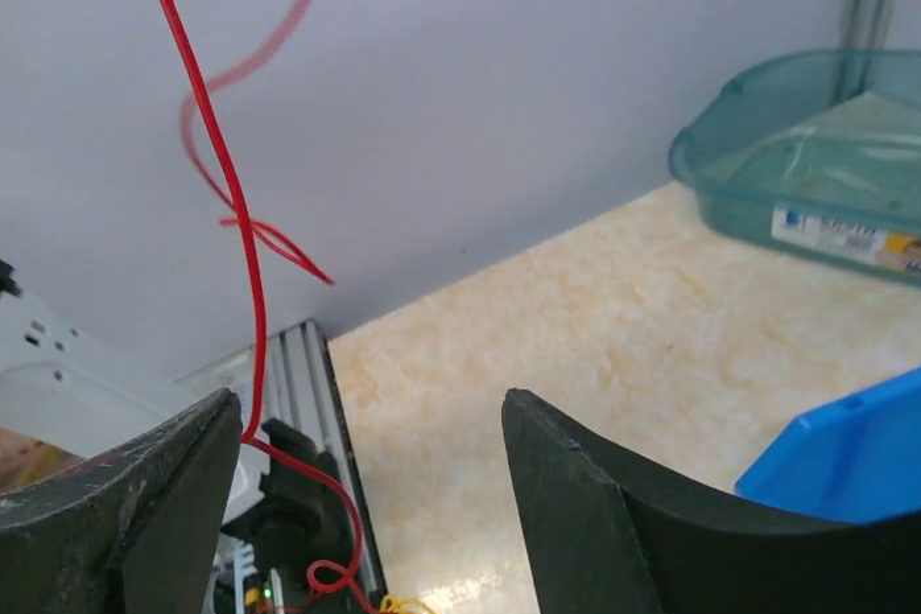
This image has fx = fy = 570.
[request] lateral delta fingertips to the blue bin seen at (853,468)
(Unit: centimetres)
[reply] 30.6 right
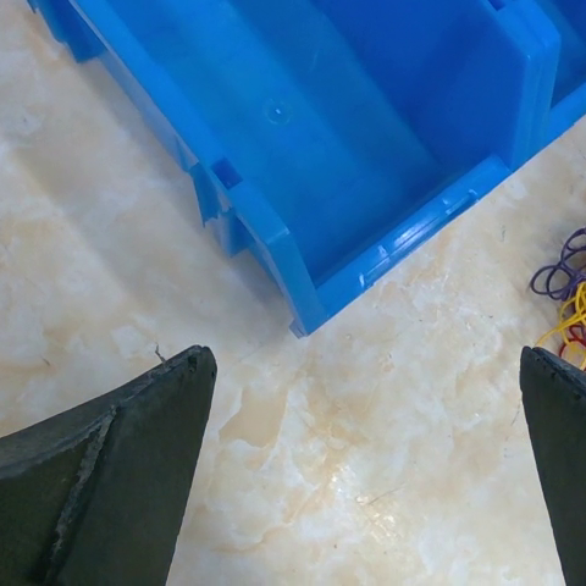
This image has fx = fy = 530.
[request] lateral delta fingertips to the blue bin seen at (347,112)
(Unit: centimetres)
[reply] 1.1 left
